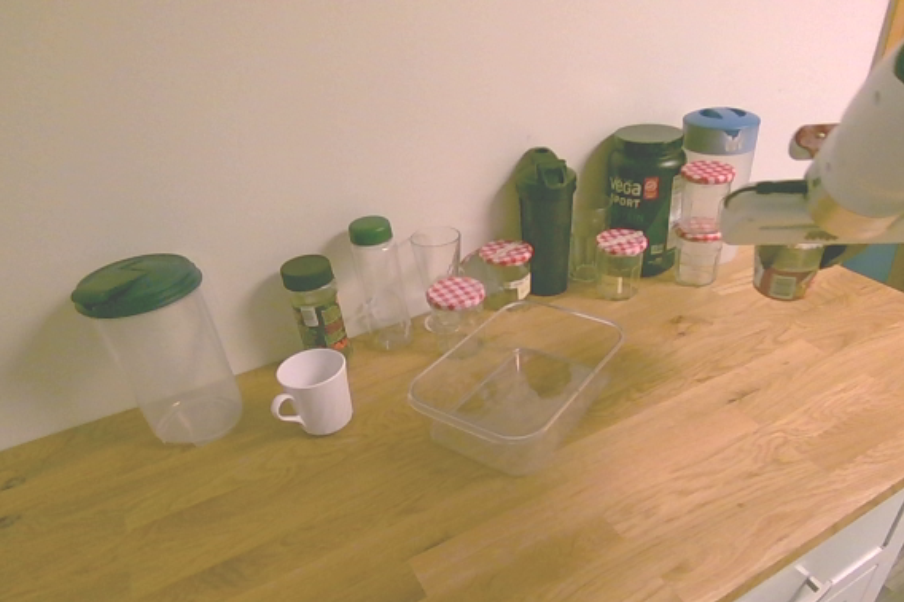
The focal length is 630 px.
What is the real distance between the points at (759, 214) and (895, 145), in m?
0.15
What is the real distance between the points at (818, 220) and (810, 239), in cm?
8.2
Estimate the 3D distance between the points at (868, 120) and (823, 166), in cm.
7.7
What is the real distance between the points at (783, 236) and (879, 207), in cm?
12.0
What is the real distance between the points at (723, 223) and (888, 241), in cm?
16.0
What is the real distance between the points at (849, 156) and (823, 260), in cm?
25.6
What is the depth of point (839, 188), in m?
0.47
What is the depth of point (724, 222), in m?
0.57
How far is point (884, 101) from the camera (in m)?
0.39
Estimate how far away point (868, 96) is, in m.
0.40
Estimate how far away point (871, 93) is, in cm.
39.3
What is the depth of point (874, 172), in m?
0.42
